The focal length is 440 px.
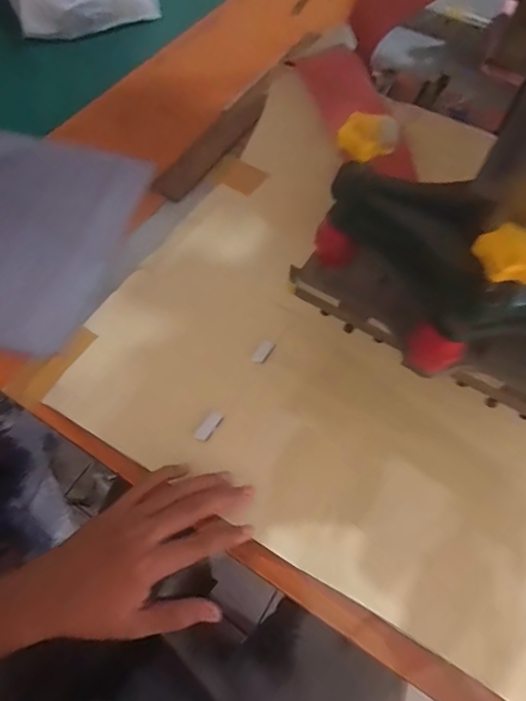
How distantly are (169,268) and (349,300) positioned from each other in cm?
23.4

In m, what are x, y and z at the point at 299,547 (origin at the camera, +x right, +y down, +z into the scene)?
(0.032, 0.173, 0.383)

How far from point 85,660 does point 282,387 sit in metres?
0.38

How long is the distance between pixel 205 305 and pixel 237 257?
0.08 metres

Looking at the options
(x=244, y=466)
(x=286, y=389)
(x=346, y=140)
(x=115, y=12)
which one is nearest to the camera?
(x=346, y=140)

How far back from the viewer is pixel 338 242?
365 millimetres

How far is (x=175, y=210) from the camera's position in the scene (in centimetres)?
56.9

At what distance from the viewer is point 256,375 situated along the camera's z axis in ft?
1.51

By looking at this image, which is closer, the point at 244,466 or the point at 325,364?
the point at 244,466

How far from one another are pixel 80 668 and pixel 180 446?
0.966 ft

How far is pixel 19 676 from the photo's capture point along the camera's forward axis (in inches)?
18.18

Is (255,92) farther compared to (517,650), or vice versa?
(255,92)

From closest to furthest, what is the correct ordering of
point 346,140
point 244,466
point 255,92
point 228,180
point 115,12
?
point 346,140 < point 244,466 < point 228,180 < point 255,92 < point 115,12

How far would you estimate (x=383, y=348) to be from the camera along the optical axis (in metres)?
0.49

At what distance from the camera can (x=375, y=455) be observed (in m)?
0.44

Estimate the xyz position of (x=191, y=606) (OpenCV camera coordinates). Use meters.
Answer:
(-0.055, 0.199, 0.339)

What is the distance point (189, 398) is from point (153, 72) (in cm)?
56.1

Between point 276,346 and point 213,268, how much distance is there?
0.416 ft

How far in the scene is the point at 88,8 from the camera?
71.9 centimetres

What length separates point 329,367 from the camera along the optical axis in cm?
47.7

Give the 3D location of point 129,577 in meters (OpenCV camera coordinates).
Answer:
(-0.099, 0.168, 0.323)

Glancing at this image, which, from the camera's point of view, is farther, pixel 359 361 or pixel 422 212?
pixel 359 361

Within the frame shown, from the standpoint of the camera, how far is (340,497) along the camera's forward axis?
0.41 meters
